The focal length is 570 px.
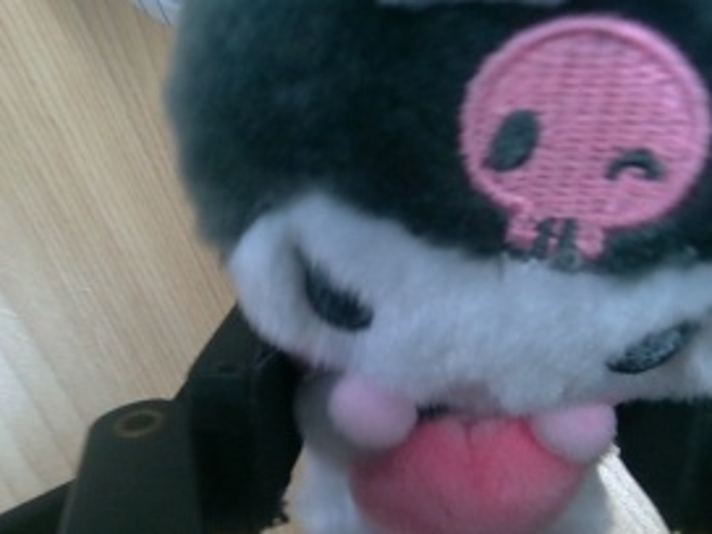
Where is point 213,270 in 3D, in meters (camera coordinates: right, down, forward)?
(-0.048, 0.001, 0.197)

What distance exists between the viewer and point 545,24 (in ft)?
0.165

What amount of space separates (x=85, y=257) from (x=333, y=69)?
16.0 centimetres

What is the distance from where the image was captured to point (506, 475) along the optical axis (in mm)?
65

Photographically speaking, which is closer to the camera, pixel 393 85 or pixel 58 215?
pixel 393 85

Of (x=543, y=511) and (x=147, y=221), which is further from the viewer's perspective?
(x=147, y=221)

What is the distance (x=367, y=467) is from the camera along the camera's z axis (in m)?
0.071

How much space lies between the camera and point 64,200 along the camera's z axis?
0.201 meters

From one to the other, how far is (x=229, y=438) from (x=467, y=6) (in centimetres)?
5.9

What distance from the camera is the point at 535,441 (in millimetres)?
67

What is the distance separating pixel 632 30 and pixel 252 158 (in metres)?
0.043

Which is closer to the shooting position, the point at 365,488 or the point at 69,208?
the point at 365,488

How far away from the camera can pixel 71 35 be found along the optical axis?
20.9 cm

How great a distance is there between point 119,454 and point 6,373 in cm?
15.7

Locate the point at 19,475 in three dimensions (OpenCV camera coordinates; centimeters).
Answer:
(-10.8, 6.7, 18.9)

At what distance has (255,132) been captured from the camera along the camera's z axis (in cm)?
7.0

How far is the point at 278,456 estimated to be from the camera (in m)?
0.079

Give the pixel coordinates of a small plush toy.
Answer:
(501,270)
